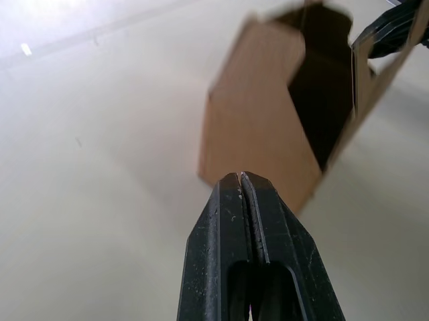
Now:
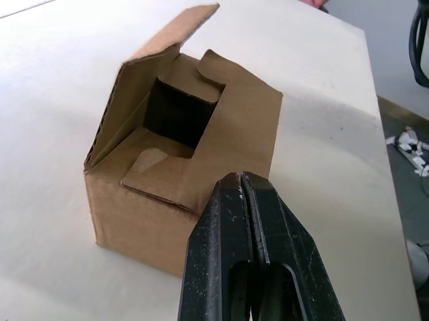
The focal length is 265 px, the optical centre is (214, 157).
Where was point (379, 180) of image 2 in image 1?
out of view
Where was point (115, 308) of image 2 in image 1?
hidden
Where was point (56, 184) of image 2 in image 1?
[184, 142]
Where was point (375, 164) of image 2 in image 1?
out of view
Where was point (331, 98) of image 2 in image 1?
out of view
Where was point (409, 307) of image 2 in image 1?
out of view
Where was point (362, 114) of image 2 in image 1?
out of view
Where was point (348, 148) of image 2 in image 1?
out of view
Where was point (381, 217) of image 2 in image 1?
out of view
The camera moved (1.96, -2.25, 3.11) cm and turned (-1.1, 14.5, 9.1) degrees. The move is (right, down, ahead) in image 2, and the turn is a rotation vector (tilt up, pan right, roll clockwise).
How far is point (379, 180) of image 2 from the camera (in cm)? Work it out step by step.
Same point in image 1: out of view, so can't triangulate
Depth by eye ≈ 24.0 cm
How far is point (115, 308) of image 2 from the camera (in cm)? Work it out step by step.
Same point in image 1: hidden, so can't triangulate
Depth by eye ≈ 11.7 cm
